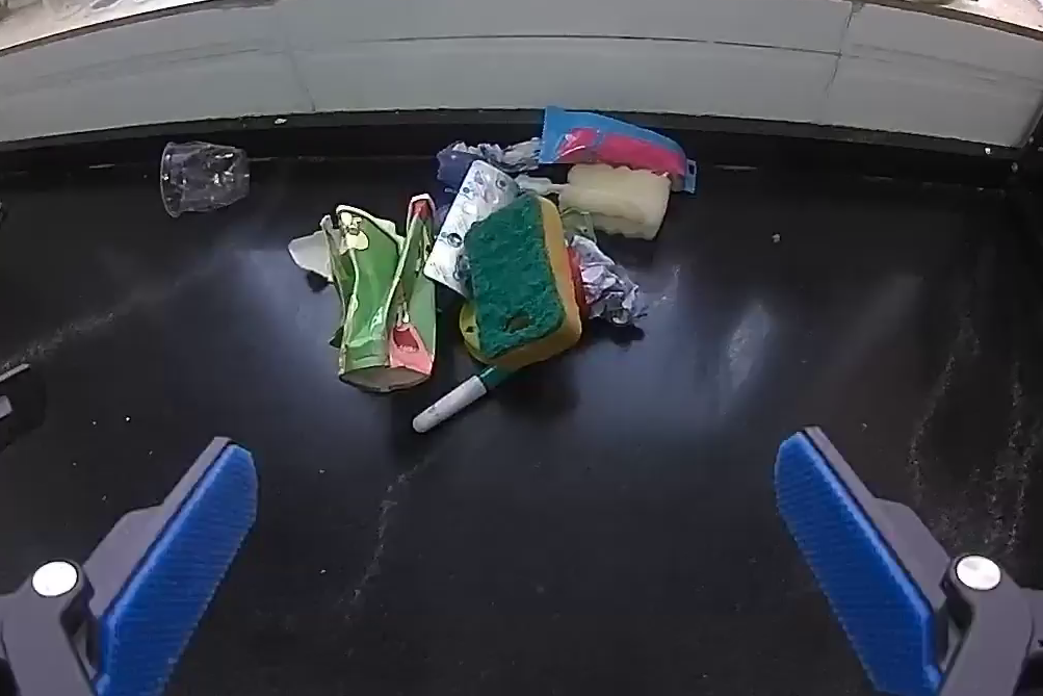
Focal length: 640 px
### Quick check: the pale sponge at 626,200 wider than 0.071m?
No.

### Along its longest axis, how long is the pale sponge at 626,200, in m? Use a full sentence.
The estimate for the length of the pale sponge at 626,200 is 0.079m.

### distance from camera to the pale sponge at 626,200, in m? Use a full sentence.
The pale sponge at 626,200 is at a depth of 0.465m.

